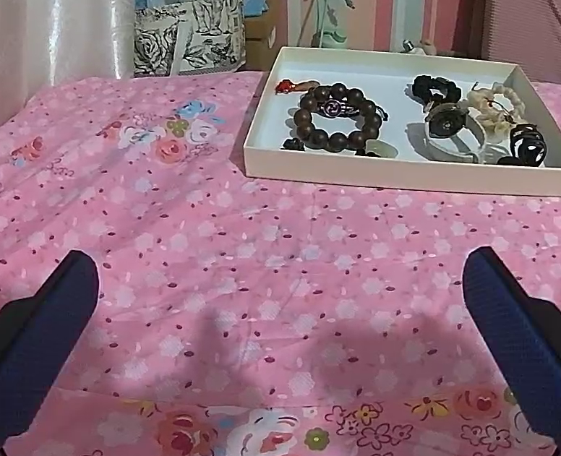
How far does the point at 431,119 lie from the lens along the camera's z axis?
43.0 cm

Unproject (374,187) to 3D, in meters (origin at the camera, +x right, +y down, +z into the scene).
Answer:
(0.085, -0.035, 0.399)

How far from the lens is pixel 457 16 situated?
3.524 feet

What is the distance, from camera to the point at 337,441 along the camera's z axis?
234 millimetres

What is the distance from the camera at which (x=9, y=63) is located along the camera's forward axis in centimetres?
47.7

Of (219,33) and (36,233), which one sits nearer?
(36,233)

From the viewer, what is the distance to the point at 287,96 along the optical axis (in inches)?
20.48

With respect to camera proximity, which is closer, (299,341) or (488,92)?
(299,341)

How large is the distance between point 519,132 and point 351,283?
0.229 metres

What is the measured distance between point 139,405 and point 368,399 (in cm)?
13.5

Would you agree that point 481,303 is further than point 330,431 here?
No

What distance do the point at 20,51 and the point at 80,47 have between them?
0.111 meters

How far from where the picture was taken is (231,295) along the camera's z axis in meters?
0.315

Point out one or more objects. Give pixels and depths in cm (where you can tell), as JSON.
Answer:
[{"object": "watch", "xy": [447, 132], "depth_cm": 44.1}, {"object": "bedspread", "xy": [205, 247], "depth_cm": 35.0}, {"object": "shallow white tray", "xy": [410, 177], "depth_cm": 38.6}, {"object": "cream bead bracelet", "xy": [495, 107]}, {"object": "black scrunchie", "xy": [436, 87], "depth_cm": 51.4}, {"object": "brown bead bracelet", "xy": [340, 121]}]

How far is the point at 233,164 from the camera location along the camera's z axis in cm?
42.0

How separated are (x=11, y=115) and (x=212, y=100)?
293 mm

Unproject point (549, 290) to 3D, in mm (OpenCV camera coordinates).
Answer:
(206, 59, 301)

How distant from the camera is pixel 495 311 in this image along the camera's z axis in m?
0.095
